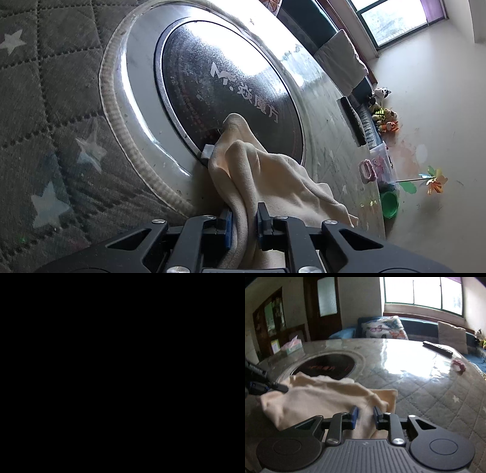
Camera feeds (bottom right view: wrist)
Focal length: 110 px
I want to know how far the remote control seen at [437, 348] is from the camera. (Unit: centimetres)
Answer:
Approximately 42.3 cm
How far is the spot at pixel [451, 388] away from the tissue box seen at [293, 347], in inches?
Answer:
Approximately 29.0 in
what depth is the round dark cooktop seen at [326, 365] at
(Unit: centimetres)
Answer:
Approximately 35.8 cm
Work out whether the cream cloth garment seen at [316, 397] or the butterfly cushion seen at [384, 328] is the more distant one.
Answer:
The butterfly cushion
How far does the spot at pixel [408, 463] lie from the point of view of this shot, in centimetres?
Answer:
Approximately 3.8 cm
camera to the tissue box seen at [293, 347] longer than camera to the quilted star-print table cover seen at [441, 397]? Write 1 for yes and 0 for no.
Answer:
1
